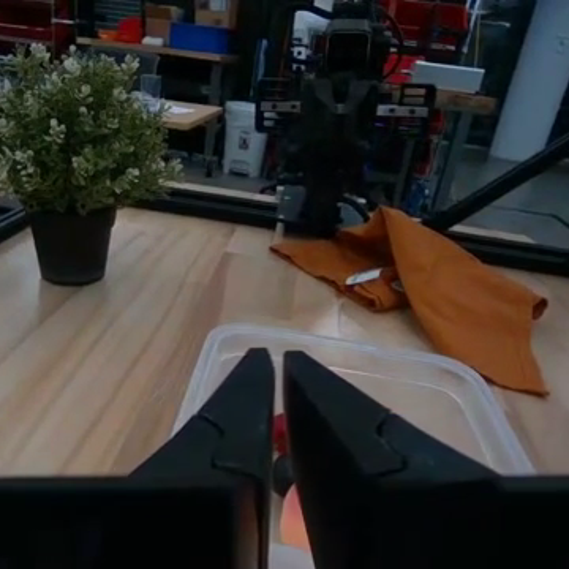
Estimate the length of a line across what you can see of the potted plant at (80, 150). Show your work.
Real size ~ 13.3 cm
Edge pixels: (12, 195), (144, 109)
Apparent size = sqrt((144 - 12)**2 + (195 - 109)**2) = 158 px
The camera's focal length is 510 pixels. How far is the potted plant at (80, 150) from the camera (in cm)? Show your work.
Depth = focal length * real size / apparent size = 510 * 13.3 / 158 = 42.9 cm
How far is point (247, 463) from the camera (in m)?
0.061
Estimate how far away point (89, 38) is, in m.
4.878
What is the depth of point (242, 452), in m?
0.063
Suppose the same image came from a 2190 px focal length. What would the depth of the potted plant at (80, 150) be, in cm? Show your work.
Depth = focal length * real size / apparent size = 2190 * 13.3 / 158 = 184.3 cm
